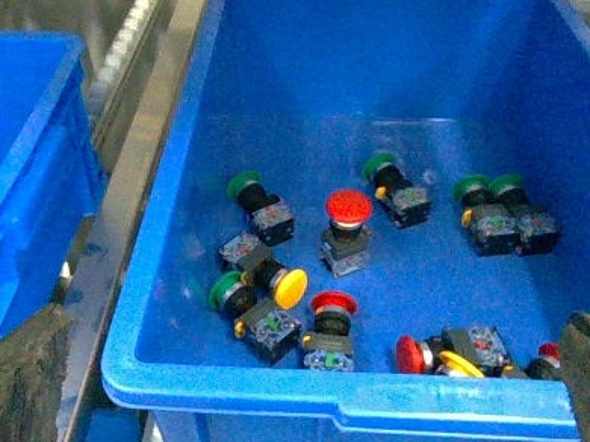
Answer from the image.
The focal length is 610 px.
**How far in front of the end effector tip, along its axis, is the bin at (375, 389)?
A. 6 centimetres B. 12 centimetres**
B

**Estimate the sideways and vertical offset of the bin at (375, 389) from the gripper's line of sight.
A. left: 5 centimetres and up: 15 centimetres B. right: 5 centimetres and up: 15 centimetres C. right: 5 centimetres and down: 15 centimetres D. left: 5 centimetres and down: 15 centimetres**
C

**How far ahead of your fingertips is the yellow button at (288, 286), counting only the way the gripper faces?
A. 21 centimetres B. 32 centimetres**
B

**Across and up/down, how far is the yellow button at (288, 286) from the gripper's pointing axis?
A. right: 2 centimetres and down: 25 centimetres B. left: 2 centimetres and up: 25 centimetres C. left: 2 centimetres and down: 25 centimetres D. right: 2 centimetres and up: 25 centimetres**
A

